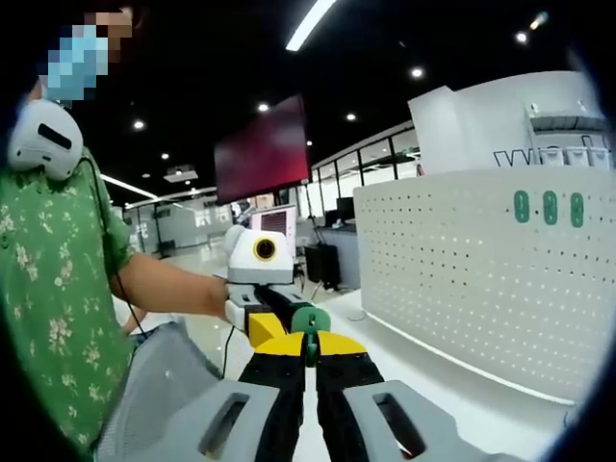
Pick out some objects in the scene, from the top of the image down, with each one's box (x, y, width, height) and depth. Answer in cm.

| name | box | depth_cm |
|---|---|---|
| large display screen | [215, 95, 95, 109] | 72.8 |
| computer monitor | [337, 197, 18, 24] | 295.0 |
| computer monitor | [251, 205, 45, 54] | 89.4 |
| computer monitor | [324, 210, 14, 18] | 304.7 |

